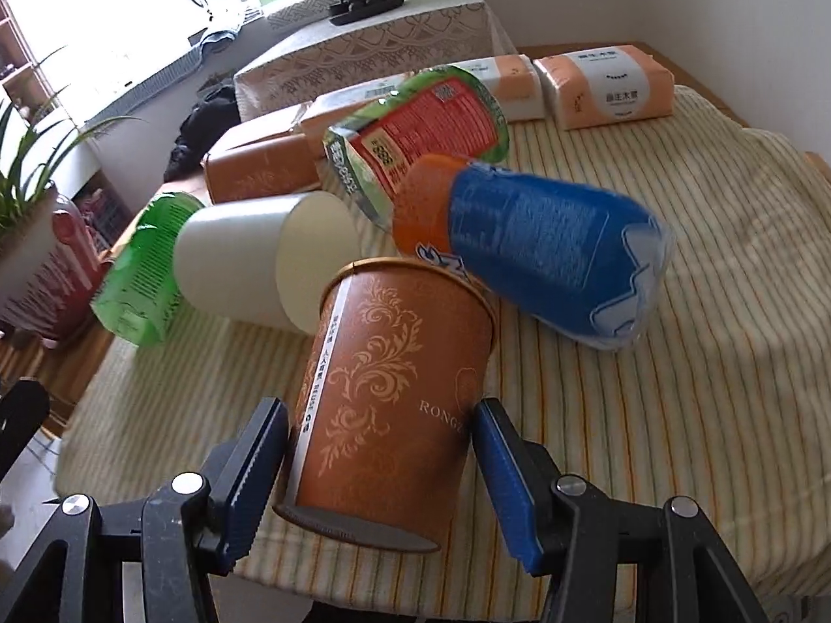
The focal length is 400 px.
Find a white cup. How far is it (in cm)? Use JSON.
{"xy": [262, 262], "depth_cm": 18.1}
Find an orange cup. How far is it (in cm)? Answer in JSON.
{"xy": [403, 342], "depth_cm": 11.2}
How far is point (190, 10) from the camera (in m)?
1.73
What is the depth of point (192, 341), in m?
0.26
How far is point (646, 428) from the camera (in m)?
0.14
